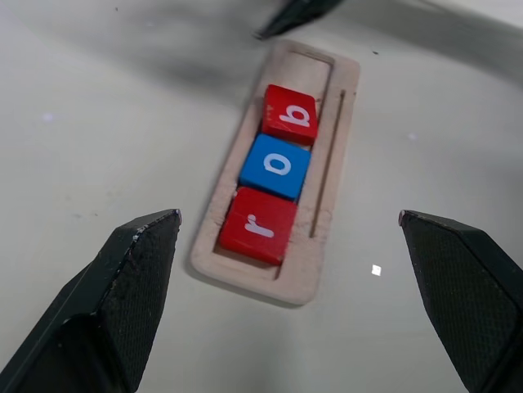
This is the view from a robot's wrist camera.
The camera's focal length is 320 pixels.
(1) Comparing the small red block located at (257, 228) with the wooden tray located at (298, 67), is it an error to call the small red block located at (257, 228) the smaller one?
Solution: No.
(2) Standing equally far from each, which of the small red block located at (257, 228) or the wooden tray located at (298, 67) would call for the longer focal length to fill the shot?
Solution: The small red block.
